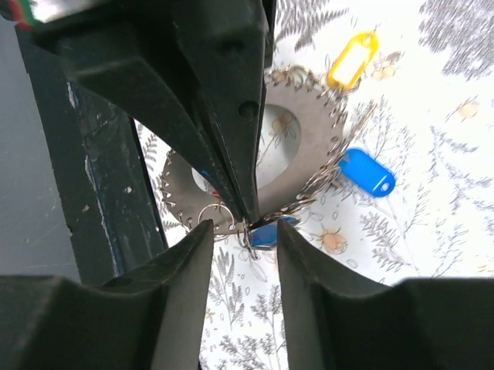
Suppose an object were set at the exact midpoint of the blue-capped key at (359, 167) and the blue tag at (265, 237). Would it show up right of the blue-capped key at (359, 167) in the image? Answer in JSON.
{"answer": "no"}
If the picture were mirrored horizontally, on which side of the yellow tag at (359, 52) would the blue tag at (265, 237) show up, left or right? Answer in JSON.
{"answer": "right"}
Which image direction, left or right, takes a centred tool away from the yellow tag at (359, 52)? Answer in JSON.
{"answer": "left"}
